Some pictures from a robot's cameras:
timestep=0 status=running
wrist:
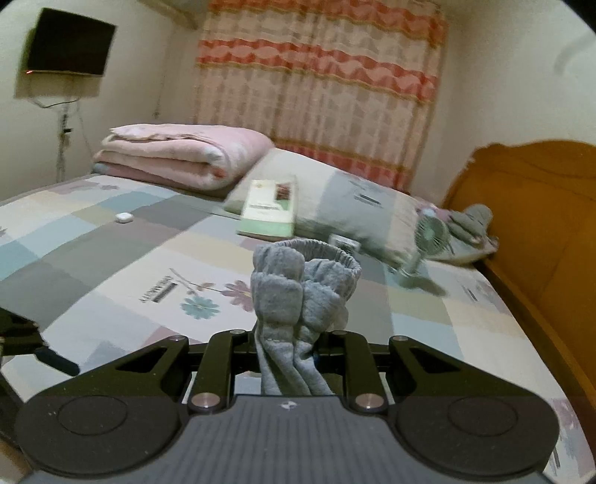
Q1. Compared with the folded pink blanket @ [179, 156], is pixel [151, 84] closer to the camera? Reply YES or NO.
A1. NO

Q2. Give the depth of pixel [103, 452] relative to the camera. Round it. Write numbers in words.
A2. Three centimetres

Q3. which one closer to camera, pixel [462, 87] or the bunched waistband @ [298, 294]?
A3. The bunched waistband @ [298, 294]

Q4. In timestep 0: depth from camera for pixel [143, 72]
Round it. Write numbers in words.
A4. One hundred eighty-four centimetres

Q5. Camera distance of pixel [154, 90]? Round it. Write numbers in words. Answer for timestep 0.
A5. Two hundred eight centimetres

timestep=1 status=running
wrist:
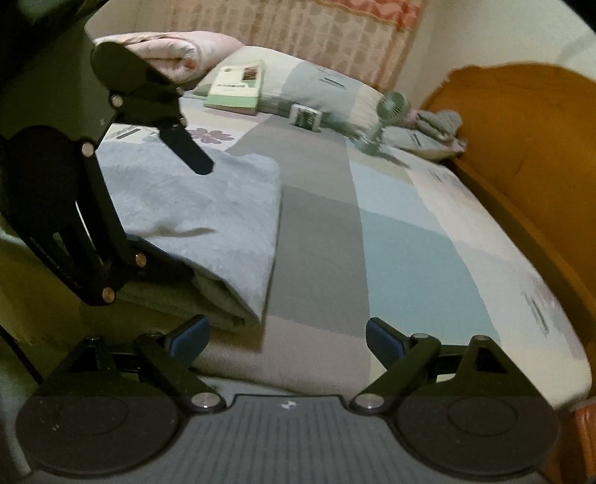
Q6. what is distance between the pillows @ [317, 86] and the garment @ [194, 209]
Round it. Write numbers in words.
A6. Seventy-seven centimetres

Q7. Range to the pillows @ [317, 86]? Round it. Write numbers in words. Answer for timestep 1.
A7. Eighty centimetres

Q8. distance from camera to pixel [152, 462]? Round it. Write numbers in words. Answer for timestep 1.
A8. Three centimetres

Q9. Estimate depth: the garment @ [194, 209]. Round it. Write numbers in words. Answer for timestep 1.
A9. Twenty-six centimetres

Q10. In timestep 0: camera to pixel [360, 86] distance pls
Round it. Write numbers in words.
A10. Two hundred eleven centimetres

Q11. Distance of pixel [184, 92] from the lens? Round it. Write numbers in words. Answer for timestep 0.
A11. Two hundred thirty-eight centimetres

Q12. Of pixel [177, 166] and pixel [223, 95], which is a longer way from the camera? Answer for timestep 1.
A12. Pixel [223, 95]

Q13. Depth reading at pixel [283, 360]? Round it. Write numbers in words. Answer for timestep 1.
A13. Nineteen centimetres

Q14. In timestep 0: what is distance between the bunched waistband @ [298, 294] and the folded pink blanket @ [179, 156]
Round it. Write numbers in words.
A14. One hundred fourteen centimetres

